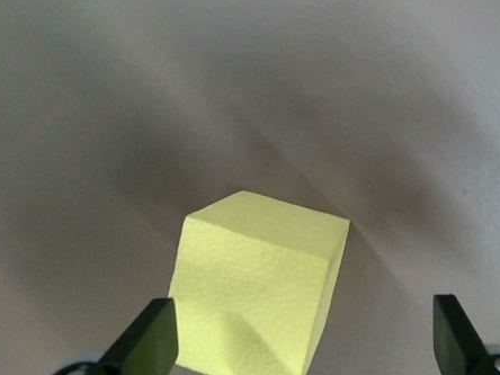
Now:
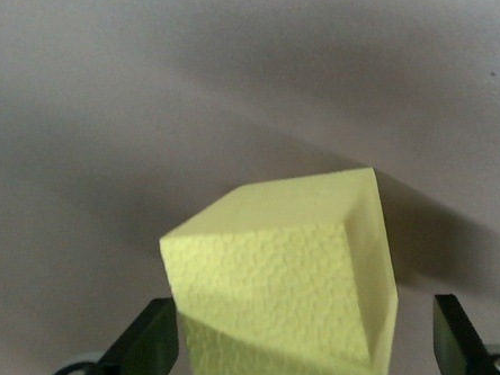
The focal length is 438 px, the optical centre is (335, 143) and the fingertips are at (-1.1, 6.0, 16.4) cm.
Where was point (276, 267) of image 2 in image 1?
[265, 272]
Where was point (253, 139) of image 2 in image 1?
[256, 151]
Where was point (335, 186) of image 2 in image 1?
[320, 225]
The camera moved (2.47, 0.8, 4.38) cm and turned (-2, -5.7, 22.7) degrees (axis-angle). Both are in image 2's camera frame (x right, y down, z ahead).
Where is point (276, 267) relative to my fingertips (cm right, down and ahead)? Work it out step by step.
Same point in image 1: (265, 272)
Lens distortion: small
Without the rotation = (265, 272) rotated by (2, 5.7, -22.7) degrees = (360, 264)
Parallax in x = 360 − 276 = 84 px
Pixels from centre = 360 − 335 = 25 px
Depth = (focal length × move right − pixels from centre × move ahead) ÷ parallax = (438 × 2.47 − 25 × 4.38) ÷ 84 = (1081.86 − 109.5) ÷ 84 = 972.36 ÷ 84 = 11.6 cm
Right of the camera = (x − centre x) × depth ÷ focal length = (276 − 335) × 11.6 ÷ 438 = -1.6 cm
Down from the camera = (y − centre y) × depth ÷ focal length = (267 − 143) × 11.6 ÷ 438 = 3.3 cm
From the fingertips = (right, down, depth) − fingertips = (-1.6, 3.3, 11.6) − (-1.1, 6.0, 16.4) = (-0.5, -2.7, -4.8) cm
Between the fingers? no
